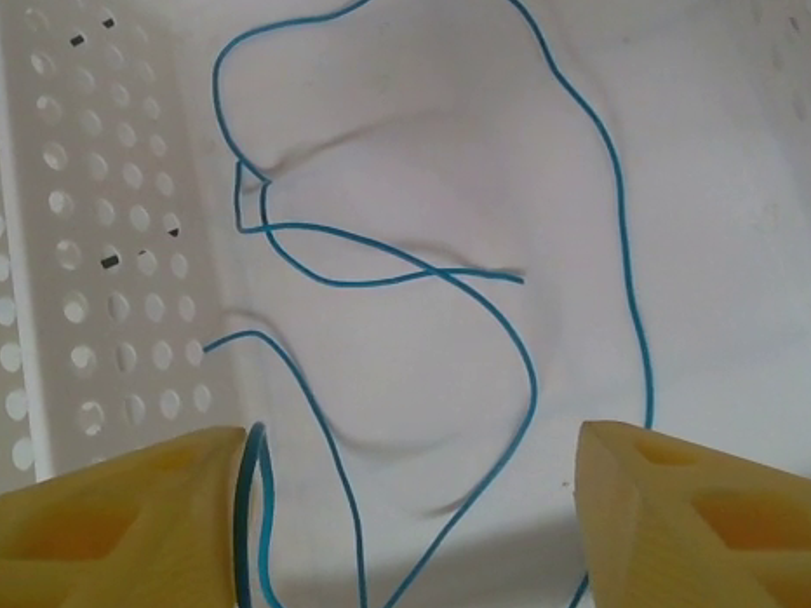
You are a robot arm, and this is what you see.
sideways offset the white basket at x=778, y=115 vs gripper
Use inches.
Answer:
That's 4.2 inches to the right.
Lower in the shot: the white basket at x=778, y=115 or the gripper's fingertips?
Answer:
In the shot, the gripper's fingertips appear lower than the white basket at x=778, y=115.
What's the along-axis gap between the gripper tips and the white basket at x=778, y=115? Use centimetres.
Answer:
Something like 12.1 centimetres.
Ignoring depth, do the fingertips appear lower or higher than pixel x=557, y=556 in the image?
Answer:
The fingertips are higher in the image.
